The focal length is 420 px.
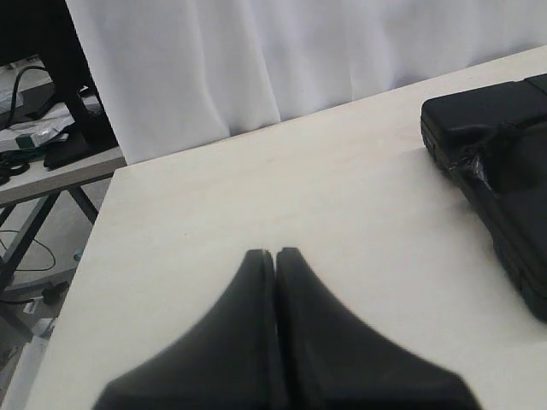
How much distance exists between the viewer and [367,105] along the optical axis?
668 mm

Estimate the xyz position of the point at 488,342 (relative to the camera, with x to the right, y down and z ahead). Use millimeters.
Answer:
(153, 110, 300)

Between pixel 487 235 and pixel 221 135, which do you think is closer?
pixel 487 235

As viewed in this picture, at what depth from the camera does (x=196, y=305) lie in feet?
1.303

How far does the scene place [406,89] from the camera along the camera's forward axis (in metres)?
0.680

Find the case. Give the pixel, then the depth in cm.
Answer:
[504,163], 37.8 cm

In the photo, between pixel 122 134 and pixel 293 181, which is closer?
pixel 293 181

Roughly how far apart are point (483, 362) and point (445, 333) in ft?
0.101

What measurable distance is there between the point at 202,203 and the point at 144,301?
0.158 m

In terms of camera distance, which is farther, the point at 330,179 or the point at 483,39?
the point at 483,39

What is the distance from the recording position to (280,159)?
59.0 cm

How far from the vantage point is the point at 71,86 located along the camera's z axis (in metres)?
0.741

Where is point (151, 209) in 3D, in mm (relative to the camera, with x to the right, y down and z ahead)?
(-160, 31, 562)

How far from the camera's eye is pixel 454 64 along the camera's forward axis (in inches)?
27.28

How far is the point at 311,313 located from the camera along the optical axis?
8.0 centimetres

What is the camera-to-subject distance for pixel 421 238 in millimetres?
398

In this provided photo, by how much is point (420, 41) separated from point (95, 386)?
0.629 meters

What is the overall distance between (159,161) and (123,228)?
0.170 m
